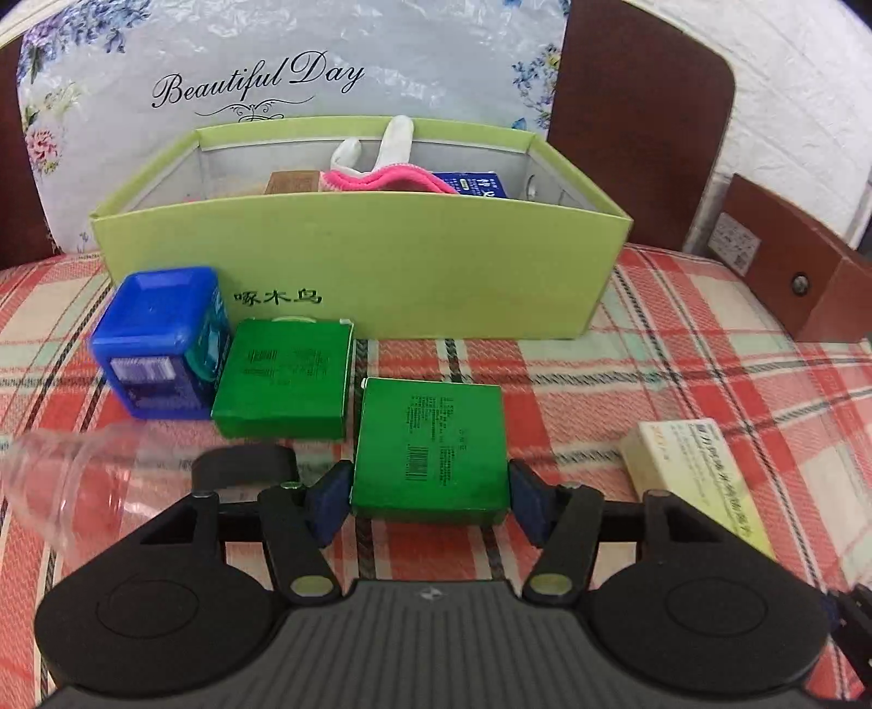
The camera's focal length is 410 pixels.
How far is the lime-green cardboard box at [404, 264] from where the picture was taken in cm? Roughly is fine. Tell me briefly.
About 19 centimeters from the camera.
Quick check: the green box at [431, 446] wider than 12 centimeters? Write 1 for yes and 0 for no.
0
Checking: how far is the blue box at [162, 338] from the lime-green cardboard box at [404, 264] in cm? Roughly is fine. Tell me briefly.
Looks like 12 centimeters.
